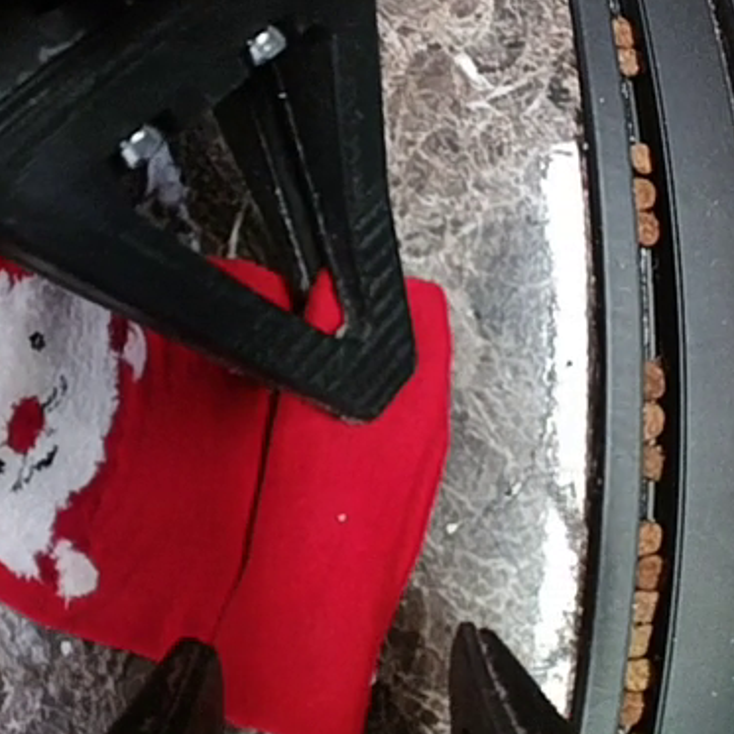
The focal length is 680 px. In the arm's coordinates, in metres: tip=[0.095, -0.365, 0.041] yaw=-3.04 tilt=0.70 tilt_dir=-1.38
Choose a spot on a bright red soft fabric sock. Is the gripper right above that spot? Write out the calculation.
Bright red soft fabric sock: at (63, 459)
Where the gripper would land: (341, 635)
Offset right in the image ≈ -0.058 m
Offset up in the image ≈ 0.031 m
Image right, in the arm's axes = (cos(yaw), sin(yaw)) = (cos(-3.04), sin(-3.04)) = (-0.995, -0.101)
Image up, in the arm's axes = (-sin(yaw), cos(yaw)) = (0.101, -0.995)
Move = offset right × image right + offset up × image up = -0.058 × (-0.995, -0.101) + 0.031 × (0.101, -0.995) = (0.061, -0.025) m
Goal = tip + move = (0.095, -0.365) + (0.061, -0.025) = (0.156, -0.390) m
Length of the move = √(0.061² + (-0.025)²) = 0.066 m
Lined up (within 0.02 m)? 0.066 ≥ 0.02, so no
